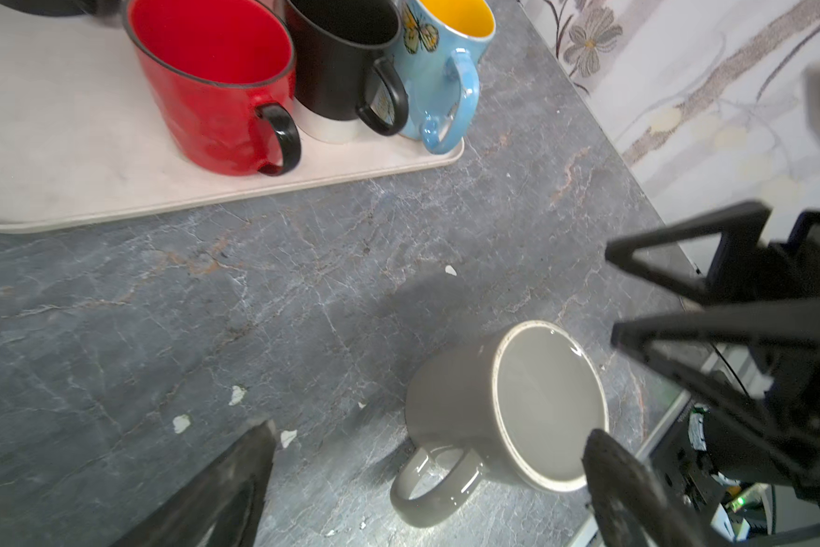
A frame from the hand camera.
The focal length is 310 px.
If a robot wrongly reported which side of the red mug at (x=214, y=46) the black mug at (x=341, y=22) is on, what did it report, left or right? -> left
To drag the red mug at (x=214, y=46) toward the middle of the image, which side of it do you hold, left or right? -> right
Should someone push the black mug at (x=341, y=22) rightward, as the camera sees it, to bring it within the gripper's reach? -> yes
